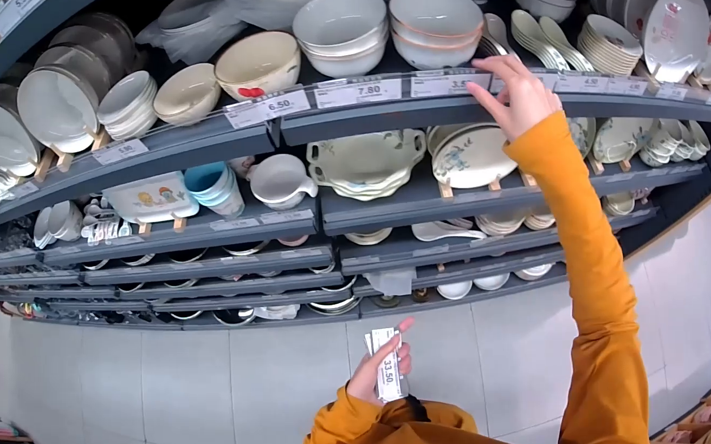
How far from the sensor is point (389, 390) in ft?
1.40

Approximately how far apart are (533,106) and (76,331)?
2485mm

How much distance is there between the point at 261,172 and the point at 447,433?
0.57m

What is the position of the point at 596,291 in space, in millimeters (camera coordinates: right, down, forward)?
(264, 76, 289)

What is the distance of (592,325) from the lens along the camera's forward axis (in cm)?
30.5

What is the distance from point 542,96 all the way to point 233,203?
546 millimetres

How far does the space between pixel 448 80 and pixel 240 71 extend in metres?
0.27

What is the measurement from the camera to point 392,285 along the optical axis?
109.6 centimetres

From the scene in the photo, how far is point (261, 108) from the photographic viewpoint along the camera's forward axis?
366mm

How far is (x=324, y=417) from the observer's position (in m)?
0.40

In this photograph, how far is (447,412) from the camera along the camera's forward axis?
21.79 inches

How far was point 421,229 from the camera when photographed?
0.91m

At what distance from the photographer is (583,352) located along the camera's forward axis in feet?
0.97

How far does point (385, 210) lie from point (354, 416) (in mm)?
389

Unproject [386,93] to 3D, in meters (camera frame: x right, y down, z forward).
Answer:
(0.037, -0.151, 0.372)

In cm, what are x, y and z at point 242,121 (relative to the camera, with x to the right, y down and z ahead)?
(-13.9, -12.3, 37.9)

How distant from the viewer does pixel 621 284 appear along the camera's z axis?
0.910ft
